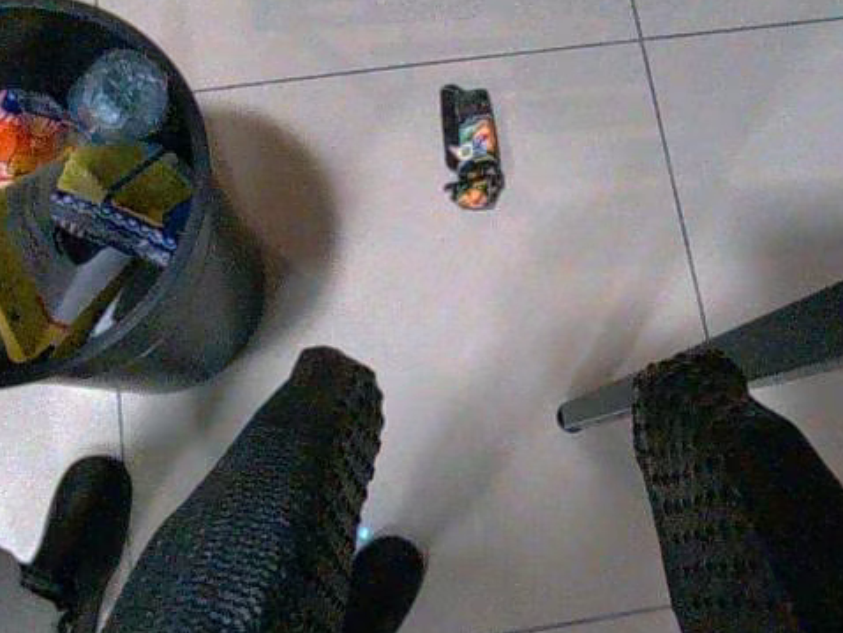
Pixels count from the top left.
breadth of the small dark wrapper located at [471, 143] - 5.2 cm
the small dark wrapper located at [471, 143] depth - 67.5 cm
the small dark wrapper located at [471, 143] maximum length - 12.1 cm
